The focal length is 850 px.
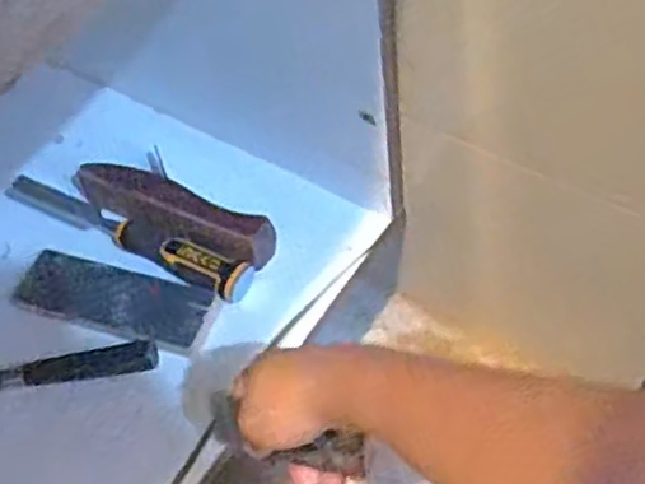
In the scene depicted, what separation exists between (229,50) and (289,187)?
0.14 metres

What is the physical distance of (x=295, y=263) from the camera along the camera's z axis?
77.8cm

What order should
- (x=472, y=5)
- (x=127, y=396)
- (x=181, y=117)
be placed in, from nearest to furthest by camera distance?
1. (x=472, y=5)
2. (x=127, y=396)
3. (x=181, y=117)

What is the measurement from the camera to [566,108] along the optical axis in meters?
0.61

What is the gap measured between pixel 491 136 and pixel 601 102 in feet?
0.31

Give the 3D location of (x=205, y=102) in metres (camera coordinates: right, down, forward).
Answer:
(-0.118, -0.141, 0.865)

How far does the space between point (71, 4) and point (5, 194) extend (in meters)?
0.55

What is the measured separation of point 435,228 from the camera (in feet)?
2.69

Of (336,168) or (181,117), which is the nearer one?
(336,168)

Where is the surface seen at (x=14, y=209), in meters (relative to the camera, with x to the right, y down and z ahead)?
(-0.302, -0.032, 0.846)

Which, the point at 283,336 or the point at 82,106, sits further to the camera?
the point at 82,106

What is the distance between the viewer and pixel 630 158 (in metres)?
0.61

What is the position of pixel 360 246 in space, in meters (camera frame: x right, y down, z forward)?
(0.035, 0.004, 0.781)

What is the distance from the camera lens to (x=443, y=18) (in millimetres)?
596

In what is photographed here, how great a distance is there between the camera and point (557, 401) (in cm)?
36.3

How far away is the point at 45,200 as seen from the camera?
847 millimetres

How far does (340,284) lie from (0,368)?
30.1cm

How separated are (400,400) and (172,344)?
0.35 meters

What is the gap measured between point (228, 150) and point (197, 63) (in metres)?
0.09

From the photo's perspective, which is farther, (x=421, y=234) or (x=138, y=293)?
(x=421, y=234)

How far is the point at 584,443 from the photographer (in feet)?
1.13

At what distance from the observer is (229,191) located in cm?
83.3

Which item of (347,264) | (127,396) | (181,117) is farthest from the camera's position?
(181,117)
